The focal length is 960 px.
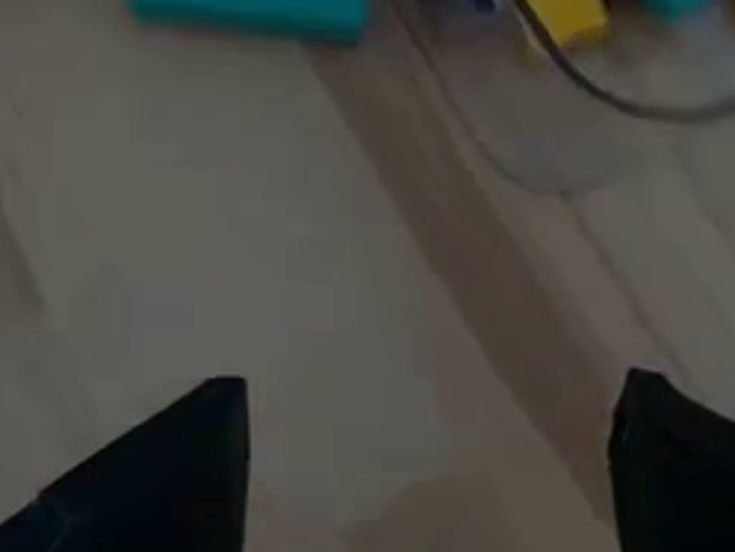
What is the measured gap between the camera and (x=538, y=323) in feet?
0.986

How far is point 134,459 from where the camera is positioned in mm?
83

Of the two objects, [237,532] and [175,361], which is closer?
[237,532]

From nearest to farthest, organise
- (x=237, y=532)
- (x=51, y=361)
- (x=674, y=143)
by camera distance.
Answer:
(x=237, y=532), (x=51, y=361), (x=674, y=143)

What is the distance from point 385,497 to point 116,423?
3.30 inches

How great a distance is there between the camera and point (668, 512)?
0.294 feet

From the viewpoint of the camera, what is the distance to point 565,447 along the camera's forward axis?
0.967ft

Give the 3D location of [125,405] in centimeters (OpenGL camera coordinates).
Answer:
(-7.3, -3.9, -28.9)

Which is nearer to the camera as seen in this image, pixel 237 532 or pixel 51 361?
pixel 237 532

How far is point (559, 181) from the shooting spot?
1.013 feet

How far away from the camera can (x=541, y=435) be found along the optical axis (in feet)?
0.968

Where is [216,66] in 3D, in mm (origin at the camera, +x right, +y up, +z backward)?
(-49, 68, -309)

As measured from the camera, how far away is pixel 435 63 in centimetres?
31.3

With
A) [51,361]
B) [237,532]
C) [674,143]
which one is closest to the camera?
[237,532]

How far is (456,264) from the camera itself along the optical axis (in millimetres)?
302

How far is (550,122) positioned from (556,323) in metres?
0.066

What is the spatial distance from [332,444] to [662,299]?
113 mm

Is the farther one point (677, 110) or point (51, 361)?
point (677, 110)

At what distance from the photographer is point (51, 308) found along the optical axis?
0.293 m

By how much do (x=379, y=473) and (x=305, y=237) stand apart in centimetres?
7.6

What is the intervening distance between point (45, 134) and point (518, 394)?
6.68 inches

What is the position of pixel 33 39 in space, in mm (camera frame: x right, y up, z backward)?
(-109, 77, -307)

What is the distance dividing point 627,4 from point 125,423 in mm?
212
